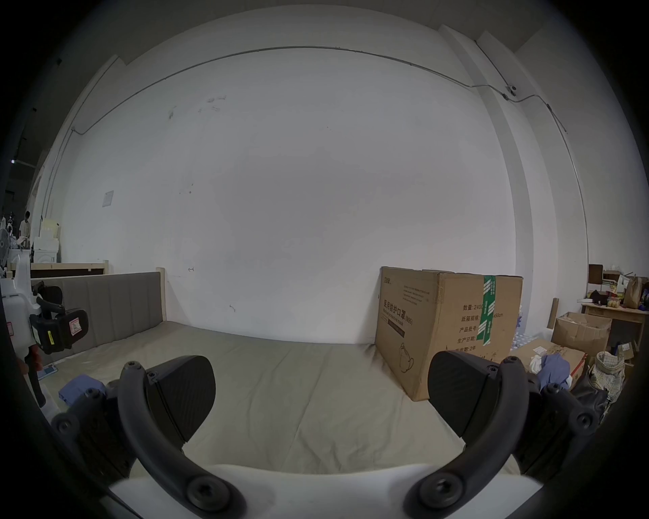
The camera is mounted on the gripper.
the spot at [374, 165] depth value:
45 inches.
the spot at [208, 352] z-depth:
31 inches.
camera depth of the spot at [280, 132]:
44 inches.
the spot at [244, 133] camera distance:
44 inches.
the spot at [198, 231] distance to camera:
43 inches.
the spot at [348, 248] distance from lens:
45 inches.
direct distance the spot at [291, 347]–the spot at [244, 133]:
57 inches.
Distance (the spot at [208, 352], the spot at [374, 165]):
58 inches.
